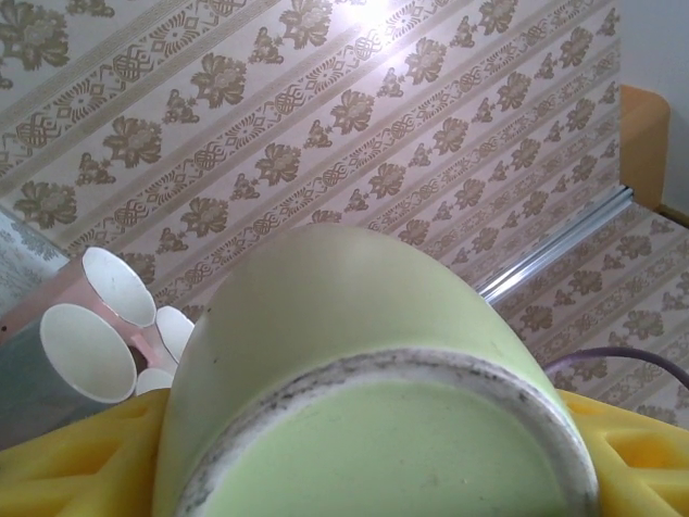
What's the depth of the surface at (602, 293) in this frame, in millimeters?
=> 914 mm
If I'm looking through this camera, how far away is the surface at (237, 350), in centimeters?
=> 6.1 cm
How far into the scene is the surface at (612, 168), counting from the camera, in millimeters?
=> 965 mm
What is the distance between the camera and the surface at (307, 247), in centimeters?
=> 8.4 cm
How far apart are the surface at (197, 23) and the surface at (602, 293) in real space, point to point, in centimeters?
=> 92.1 cm
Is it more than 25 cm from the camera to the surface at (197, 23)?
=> yes
